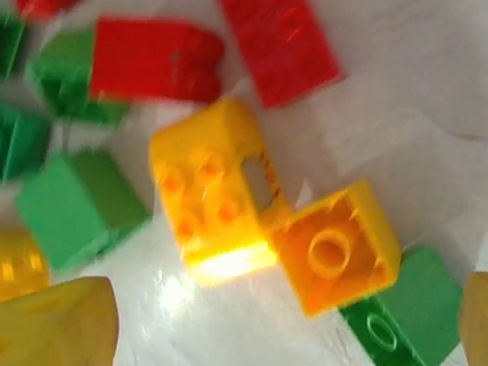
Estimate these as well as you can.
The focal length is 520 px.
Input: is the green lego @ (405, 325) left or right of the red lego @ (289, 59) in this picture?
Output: right
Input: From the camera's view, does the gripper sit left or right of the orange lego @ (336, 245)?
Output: left
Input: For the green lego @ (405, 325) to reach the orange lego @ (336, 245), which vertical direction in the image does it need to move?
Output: up
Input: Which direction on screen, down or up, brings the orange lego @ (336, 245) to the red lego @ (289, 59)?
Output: up
